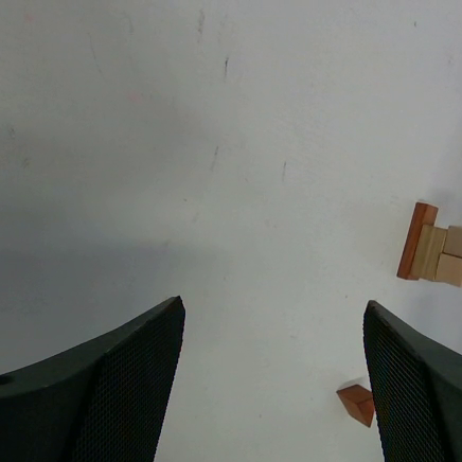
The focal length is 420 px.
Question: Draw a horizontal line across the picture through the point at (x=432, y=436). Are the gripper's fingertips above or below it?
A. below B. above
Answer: B

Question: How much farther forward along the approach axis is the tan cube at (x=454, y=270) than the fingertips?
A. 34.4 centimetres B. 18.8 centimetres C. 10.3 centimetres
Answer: B

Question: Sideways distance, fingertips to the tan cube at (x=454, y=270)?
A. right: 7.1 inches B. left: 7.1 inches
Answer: A

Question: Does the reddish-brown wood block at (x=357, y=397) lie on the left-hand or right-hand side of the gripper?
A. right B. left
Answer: A

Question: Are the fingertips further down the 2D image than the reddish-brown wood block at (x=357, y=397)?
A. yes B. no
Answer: B

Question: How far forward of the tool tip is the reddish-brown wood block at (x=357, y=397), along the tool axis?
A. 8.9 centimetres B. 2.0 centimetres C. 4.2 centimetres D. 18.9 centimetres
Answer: A

